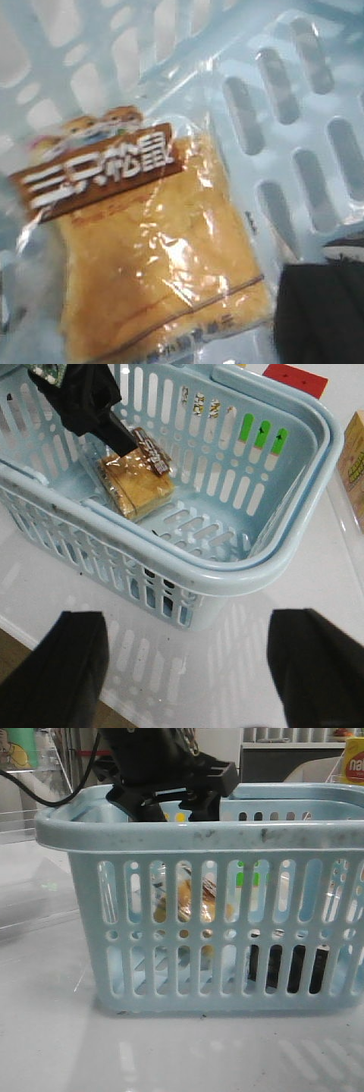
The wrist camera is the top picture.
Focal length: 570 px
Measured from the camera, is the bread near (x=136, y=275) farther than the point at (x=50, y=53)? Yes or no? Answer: yes
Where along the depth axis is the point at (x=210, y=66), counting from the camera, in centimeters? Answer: about 27.1 cm
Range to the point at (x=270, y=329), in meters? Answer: about 0.255 m
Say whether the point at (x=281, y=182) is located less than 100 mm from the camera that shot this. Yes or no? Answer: no
